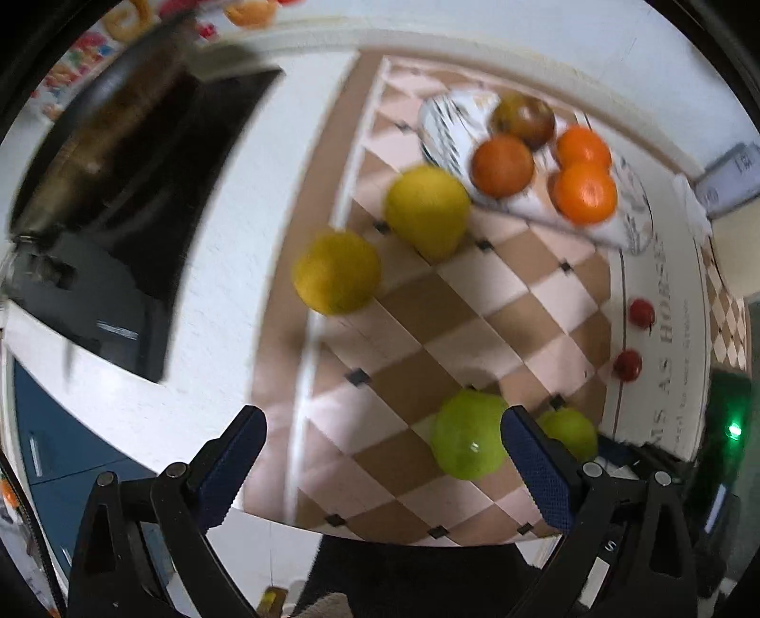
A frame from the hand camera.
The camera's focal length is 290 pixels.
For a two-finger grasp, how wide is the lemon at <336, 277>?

around 4.8 centimeters

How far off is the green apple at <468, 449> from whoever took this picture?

around 15.2 centimeters

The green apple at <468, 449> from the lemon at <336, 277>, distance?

around 12.4 centimeters

